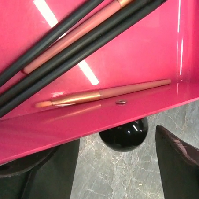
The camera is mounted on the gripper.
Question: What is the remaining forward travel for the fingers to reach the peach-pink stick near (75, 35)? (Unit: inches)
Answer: 0.5 in

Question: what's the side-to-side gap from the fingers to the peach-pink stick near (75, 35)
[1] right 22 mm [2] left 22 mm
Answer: [2] left 22 mm

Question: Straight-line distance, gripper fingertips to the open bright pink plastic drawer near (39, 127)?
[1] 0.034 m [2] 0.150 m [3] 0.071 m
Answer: [3] 0.071 m

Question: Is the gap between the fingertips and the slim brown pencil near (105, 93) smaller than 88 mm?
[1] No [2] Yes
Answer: [2] Yes

